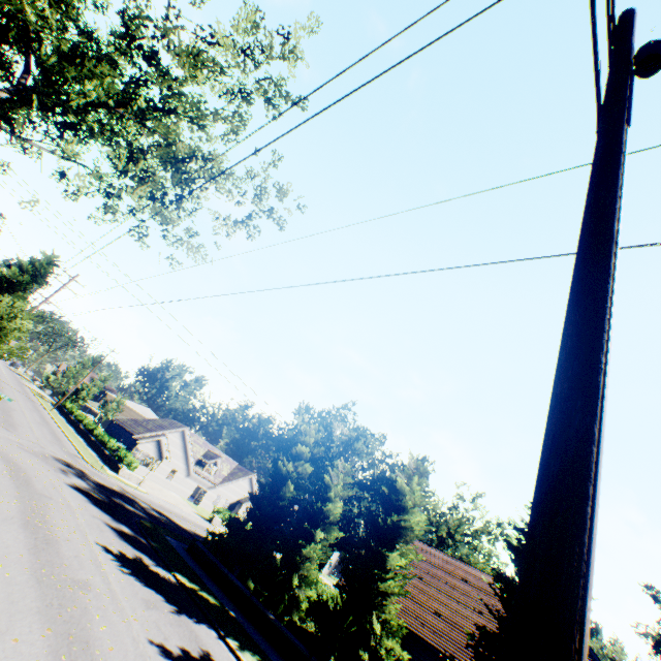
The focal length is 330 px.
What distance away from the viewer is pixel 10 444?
66.7 ft

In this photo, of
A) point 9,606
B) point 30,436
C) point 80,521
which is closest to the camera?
point 9,606

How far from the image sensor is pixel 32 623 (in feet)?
25.4

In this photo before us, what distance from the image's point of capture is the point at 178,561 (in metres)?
18.1

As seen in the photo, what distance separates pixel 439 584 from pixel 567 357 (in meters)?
23.0

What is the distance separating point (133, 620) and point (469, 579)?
17782 mm

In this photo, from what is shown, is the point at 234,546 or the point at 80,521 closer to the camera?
the point at 80,521

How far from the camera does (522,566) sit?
1.22 meters

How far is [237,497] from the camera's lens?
173 feet

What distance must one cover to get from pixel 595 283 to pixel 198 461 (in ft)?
184

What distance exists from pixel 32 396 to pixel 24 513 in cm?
5527

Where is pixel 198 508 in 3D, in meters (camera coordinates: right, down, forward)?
(-18.04, 24.41, 45.28)

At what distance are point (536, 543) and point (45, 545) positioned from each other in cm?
1618

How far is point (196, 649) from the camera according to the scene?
11.0m

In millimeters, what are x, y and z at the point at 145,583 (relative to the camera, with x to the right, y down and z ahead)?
(-7489, 10201, 13352)

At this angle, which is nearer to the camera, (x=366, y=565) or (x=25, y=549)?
(x=25, y=549)

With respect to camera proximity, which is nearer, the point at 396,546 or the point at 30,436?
the point at 396,546

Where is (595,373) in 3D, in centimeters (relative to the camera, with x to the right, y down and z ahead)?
(123, 20, 153)

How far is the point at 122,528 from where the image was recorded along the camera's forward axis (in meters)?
18.1

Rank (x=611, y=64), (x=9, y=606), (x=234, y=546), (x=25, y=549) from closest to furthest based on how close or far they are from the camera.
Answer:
(x=611, y=64), (x=9, y=606), (x=25, y=549), (x=234, y=546)

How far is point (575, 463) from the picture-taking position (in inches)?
52.0

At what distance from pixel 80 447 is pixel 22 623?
32292mm

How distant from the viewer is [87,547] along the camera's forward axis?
13211 millimetres
